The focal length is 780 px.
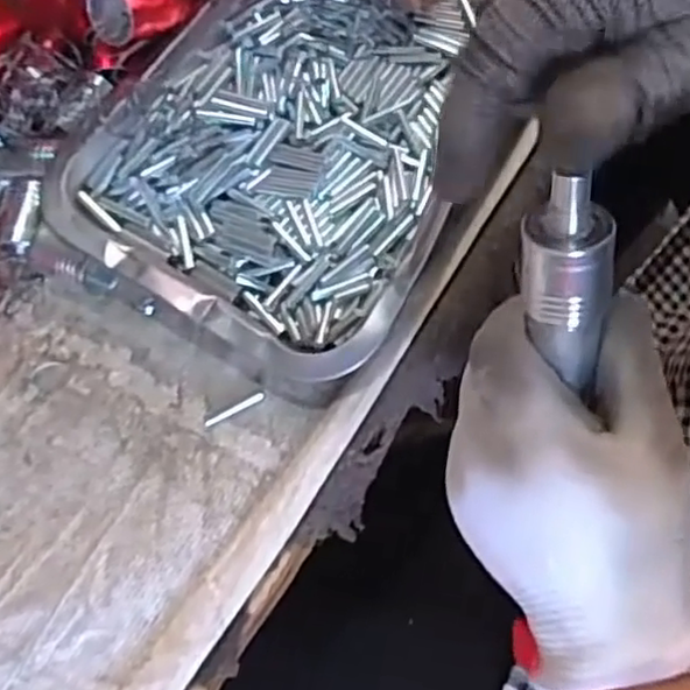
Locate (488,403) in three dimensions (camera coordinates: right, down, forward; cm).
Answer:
(4.9, 1.9, 25.7)

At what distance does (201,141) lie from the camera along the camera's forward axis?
393mm

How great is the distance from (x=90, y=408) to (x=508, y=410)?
217 mm

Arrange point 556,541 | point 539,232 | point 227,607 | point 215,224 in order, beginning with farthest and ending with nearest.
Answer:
point 215,224
point 227,607
point 556,541
point 539,232

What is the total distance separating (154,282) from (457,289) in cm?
13.4

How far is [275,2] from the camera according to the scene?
41.1 cm

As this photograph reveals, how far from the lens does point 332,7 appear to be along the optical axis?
1.342 feet

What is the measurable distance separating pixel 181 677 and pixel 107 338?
0.153 meters

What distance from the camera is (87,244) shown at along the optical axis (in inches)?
14.80

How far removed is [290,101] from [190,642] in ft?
0.816

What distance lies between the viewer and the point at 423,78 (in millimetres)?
389

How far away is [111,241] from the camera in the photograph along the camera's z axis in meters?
0.377

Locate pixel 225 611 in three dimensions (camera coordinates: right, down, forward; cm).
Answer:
(-4.4, 10.5, 34.6)

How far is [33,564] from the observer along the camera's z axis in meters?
0.371

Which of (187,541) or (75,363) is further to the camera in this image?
(75,363)

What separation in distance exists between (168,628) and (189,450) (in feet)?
0.232

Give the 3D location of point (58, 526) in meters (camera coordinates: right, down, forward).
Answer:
(-0.117, 0.074, 0.377)

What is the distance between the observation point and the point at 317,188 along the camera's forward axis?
0.381 metres

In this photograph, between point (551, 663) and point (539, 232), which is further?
point (551, 663)

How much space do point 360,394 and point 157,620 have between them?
4.70 inches

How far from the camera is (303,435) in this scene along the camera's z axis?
36.3 centimetres

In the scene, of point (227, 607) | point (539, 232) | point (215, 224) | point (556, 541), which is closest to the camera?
point (539, 232)
